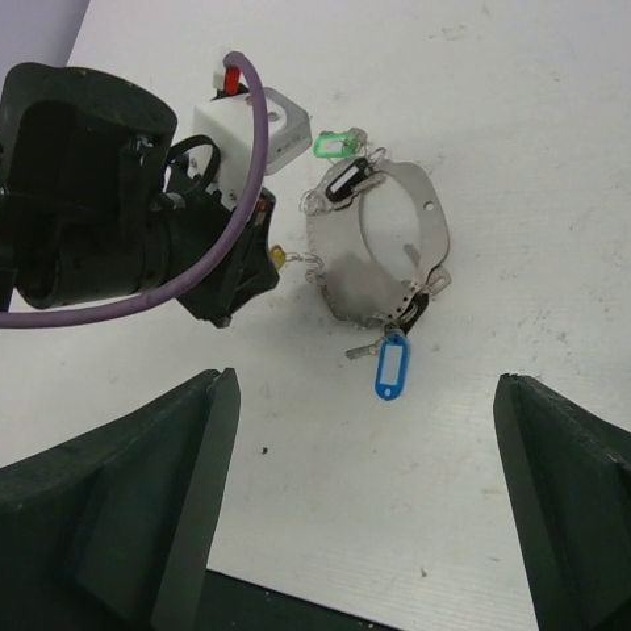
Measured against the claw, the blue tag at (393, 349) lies right.
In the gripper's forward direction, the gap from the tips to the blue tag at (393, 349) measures 7.1 in.
